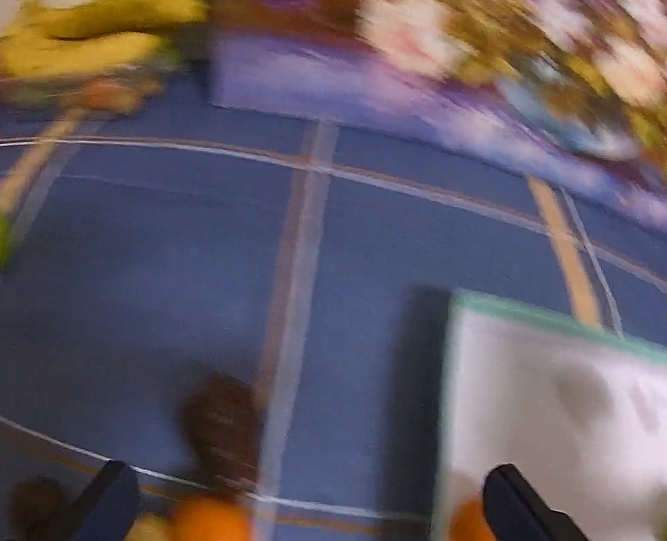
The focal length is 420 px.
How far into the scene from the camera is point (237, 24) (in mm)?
281

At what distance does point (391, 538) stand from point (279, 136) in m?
0.30

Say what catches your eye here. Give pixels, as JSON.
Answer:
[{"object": "tray", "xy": [450, 408]}]

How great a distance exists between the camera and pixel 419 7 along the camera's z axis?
0.874 feet

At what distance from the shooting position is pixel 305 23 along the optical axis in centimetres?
28.1

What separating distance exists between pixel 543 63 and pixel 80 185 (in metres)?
0.37

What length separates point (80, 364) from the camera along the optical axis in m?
0.20

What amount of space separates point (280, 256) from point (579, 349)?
225 millimetres

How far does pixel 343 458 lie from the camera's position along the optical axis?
0.658 feet

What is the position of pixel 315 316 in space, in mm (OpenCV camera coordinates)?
(-10, 27, 244)

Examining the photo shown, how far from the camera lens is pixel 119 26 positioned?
0.28 m

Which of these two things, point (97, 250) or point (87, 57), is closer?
point (97, 250)

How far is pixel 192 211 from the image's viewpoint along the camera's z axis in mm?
272

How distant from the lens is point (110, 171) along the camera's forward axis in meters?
0.28

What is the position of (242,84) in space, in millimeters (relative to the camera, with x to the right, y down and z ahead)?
(-71, -155, 316)

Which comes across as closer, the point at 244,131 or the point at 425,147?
the point at 244,131

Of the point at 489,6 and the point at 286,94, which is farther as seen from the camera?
the point at 286,94

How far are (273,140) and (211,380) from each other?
21.3 centimetres
